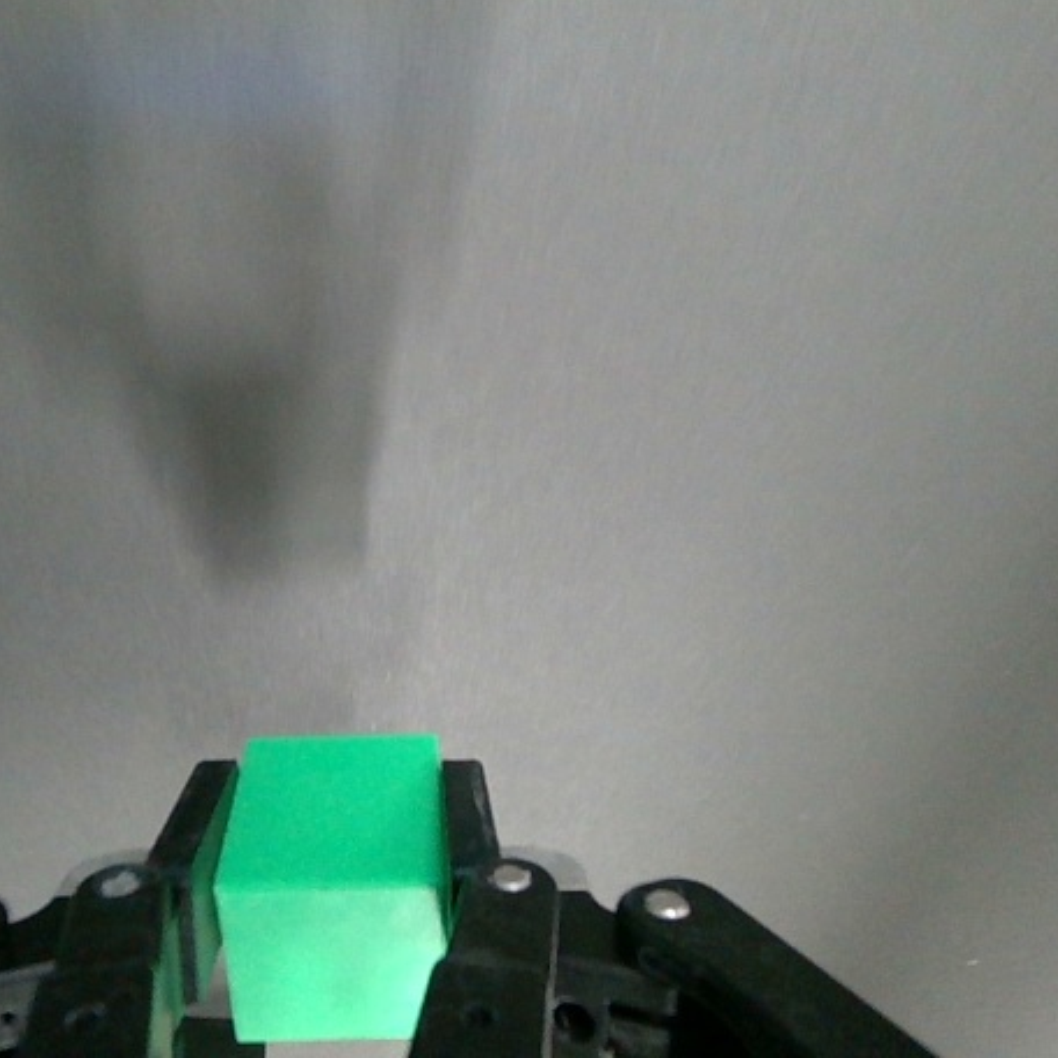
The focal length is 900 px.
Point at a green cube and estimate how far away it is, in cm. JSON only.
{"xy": [330, 882], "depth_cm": 12.9}
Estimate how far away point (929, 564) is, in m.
0.218
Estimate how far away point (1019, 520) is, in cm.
21.4
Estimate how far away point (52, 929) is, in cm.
11.6
